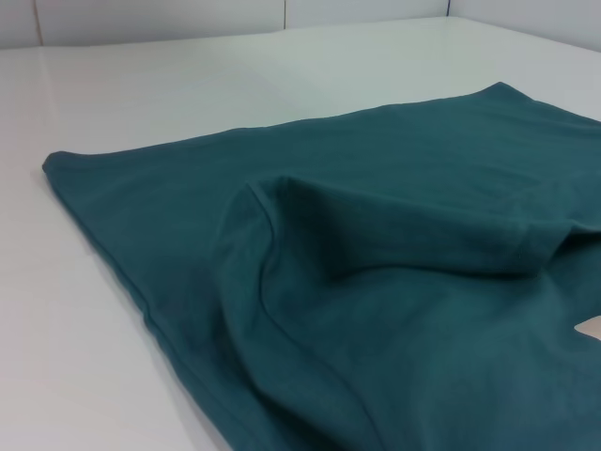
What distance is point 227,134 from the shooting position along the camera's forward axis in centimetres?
54.7

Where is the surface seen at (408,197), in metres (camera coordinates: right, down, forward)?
(0.088, -0.025, 0.444)

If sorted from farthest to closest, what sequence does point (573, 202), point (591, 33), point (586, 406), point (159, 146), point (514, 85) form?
point (591, 33) → point (514, 85) → point (159, 146) → point (573, 202) → point (586, 406)

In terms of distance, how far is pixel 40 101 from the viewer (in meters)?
0.622

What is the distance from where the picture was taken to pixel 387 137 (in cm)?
55.6

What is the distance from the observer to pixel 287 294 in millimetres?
325

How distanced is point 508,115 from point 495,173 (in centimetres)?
16.7

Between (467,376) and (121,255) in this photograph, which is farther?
(121,255)

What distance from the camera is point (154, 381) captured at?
10.61 inches

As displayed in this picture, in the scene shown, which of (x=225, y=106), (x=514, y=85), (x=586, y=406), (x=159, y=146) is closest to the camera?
(x=586, y=406)

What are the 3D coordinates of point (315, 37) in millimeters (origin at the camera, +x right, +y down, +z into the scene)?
(36, -318, 950)

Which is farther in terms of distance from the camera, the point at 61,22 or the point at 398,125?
the point at 61,22

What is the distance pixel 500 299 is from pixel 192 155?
289mm

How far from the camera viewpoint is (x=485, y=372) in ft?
0.912

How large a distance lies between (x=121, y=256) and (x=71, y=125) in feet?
0.862

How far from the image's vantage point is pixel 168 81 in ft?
2.325

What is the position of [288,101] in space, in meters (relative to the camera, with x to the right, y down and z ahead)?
(-0.006, -0.147, 0.655)

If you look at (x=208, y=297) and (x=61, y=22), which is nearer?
(x=208, y=297)

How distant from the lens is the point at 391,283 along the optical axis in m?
0.339

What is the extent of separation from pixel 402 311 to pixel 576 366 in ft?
0.289

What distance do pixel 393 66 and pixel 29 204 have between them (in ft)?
1.825

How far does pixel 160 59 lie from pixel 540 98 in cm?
49.9

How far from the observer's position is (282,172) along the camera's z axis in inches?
18.72
